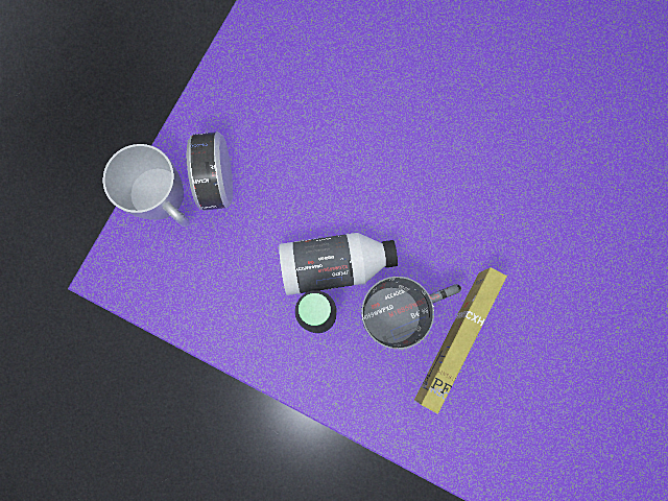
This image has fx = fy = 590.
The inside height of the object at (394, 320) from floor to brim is 0.07 metres.
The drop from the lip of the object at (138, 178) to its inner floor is 0.07 metres.
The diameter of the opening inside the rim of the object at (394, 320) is 0.07 metres.
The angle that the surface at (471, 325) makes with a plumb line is 90°.
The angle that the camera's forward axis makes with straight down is 9°.
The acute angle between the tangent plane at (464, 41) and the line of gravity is 90°.
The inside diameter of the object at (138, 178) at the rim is 0.07 metres.
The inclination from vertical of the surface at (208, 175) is 67°.
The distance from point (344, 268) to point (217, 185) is 0.16 metres.
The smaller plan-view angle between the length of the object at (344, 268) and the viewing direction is 81°.
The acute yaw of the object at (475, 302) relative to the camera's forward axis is 28°.
